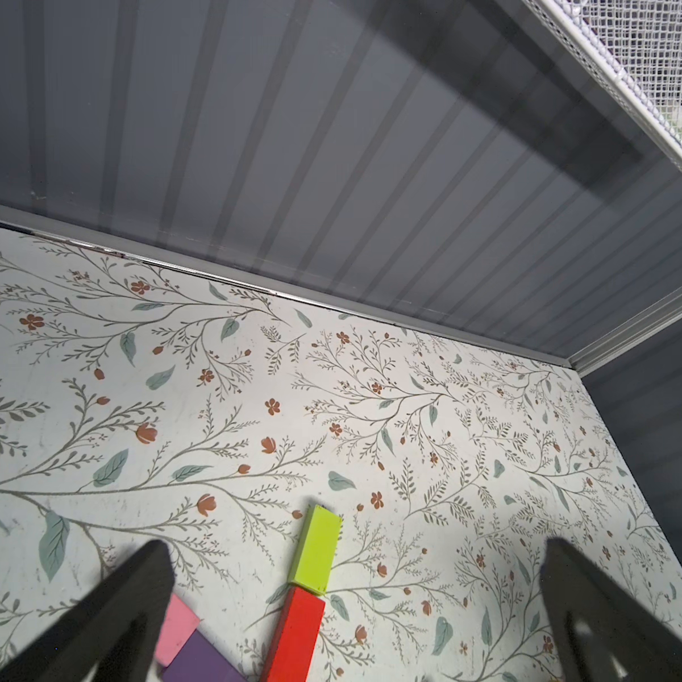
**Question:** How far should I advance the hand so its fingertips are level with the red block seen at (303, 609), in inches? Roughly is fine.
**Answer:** 4 inches

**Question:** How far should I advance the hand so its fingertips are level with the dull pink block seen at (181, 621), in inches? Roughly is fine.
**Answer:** 3 inches

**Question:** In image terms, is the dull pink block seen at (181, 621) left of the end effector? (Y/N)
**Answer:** Y

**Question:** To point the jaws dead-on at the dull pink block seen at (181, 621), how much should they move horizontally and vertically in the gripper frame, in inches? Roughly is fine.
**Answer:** 4 inches left, 7 inches down

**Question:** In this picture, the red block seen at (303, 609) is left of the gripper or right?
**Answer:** left

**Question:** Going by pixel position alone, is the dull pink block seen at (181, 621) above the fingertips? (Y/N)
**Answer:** N

